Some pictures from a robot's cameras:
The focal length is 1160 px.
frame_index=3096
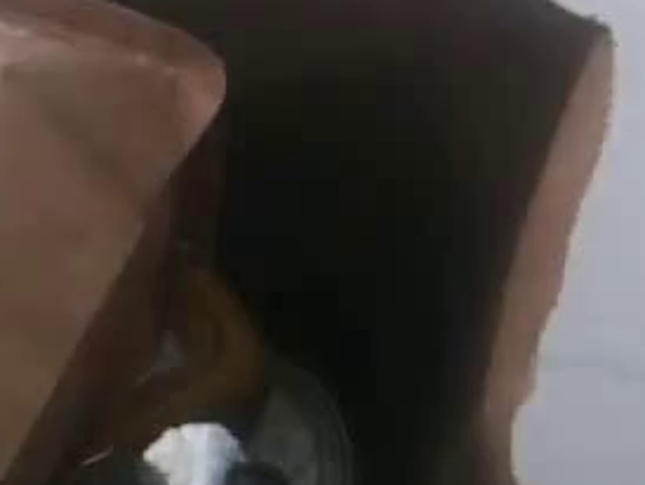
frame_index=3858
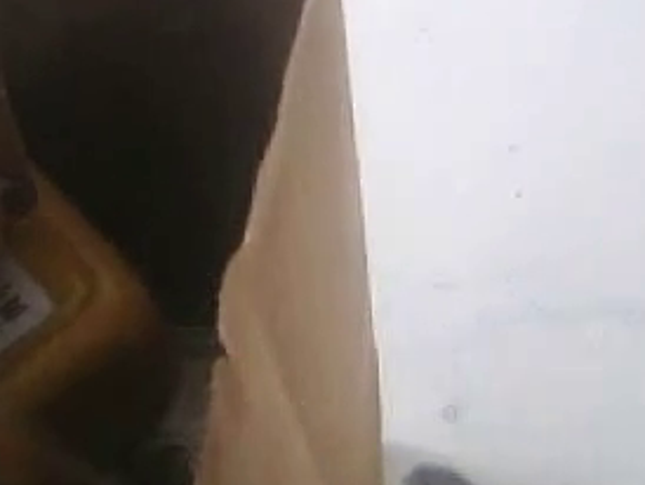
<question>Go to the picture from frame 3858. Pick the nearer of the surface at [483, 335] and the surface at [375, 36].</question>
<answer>the surface at [483, 335]</answer>
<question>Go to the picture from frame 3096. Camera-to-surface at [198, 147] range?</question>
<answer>7.5 in</answer>
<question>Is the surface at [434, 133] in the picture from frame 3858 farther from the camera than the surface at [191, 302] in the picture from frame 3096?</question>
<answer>yes</answer>
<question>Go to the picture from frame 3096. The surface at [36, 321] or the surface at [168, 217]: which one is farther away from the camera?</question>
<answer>the surface at [168, 217]</answer>
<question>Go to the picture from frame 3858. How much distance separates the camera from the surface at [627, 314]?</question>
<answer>17.7 in</answer>
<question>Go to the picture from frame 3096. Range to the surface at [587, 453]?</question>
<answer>18.0 in</answer>
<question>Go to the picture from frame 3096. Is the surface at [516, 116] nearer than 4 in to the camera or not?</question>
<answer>no</answer>
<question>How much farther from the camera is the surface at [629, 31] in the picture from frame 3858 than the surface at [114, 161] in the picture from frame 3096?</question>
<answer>13.5 in</answer>
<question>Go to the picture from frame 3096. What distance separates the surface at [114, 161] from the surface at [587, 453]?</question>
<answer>12.7 in</answer>
